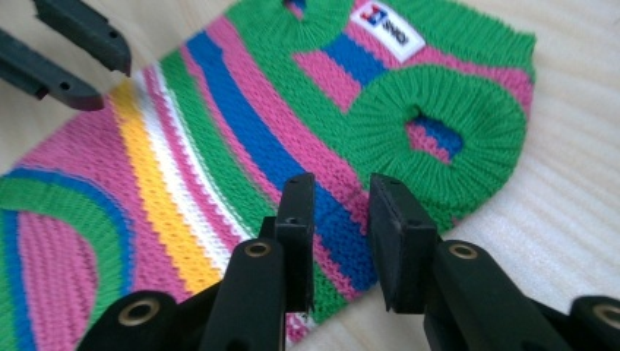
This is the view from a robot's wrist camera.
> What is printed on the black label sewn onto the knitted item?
The label is white, not black; it has dark lettering and a small logo.
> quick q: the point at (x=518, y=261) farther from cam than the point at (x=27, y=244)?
No
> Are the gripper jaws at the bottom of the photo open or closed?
Slightly open
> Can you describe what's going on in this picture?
A colorful knitted item lies on a pale wooden surface. Black gripper jaws reach in over it from the bottom, and another pair of dark, finger-like parts shows at the top left.
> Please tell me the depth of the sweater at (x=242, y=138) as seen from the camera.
I'd say 5.7 inches.
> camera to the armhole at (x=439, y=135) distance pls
Around 5.0 inches.
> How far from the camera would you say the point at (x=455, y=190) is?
4.4 inches from the camera.
